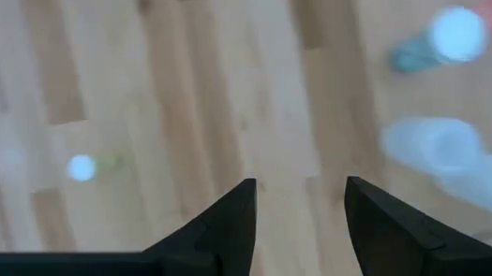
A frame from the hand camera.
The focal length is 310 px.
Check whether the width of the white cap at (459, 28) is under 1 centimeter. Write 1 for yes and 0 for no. 0
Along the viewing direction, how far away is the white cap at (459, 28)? It's 15.2 centimeters away.
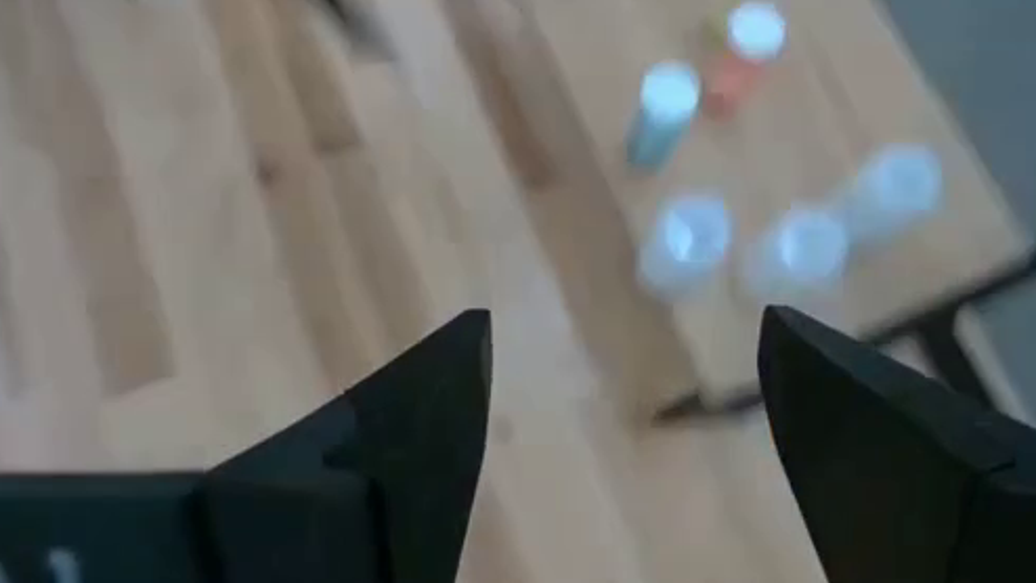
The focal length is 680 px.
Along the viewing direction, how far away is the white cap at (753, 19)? It's 32.3 centimeters away.
